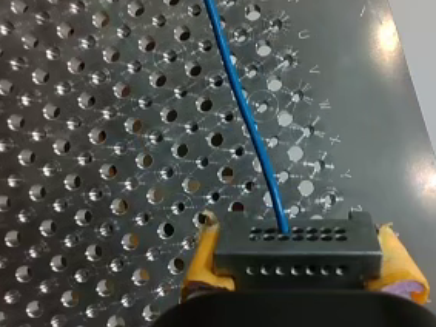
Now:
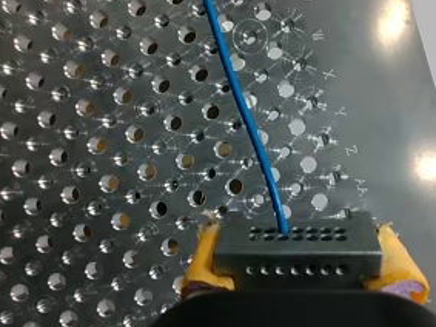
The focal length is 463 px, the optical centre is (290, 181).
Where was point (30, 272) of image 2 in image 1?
[44, 289]
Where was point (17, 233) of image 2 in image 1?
[33, 253]
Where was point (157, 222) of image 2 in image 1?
[165, 243]
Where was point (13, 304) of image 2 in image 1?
[28, 320]
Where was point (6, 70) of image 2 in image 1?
[23, 100]
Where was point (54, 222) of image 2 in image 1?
[68, 243]
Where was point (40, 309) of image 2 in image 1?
[54, 324]
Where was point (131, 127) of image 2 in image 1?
[140, 154]
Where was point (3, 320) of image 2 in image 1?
out of view
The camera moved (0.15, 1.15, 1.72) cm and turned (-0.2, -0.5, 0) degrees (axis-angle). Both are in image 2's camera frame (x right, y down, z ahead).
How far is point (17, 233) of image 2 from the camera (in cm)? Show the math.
Same point in image 1: (33, 253)
Lens distortion: small
Corrected for the turn = (33, 253) rotated by (0.2, 0.5, 0) degrees = (38, 251)
Shift in x = 38 − 17 = 21 px
Pixels from centre = 38 − 290 = -252 px
Depth = (focal length × move right − pixels from centre × move ahead) ÷ shift = (463 × 0.15 − (-252) × 1.72) ÷ 21 = (69.45 − (-433.44)) ÷ 21 = 502.89 ÷ 21 = 23.9 cm
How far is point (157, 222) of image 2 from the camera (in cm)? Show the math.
Same point in image 1: (165, 243)
Lens distortion: small
Corrected for the turn = (165, 243) rotated by (0.2, 0.5, 0) degrees = (169, 241)
Shift in y = 241 − 222 = 19 px
Pixels from centre = 241 − 181 = 60 px
Depth = (focal length × move down − pixels from centre × move ahead) ÷ shift = (463 × 1.15 − 60 × 1.72) ÷ 19 = (532.45 − 103.2) ÷ 19 = 429.25 ÷ 19 = 22.6 cm
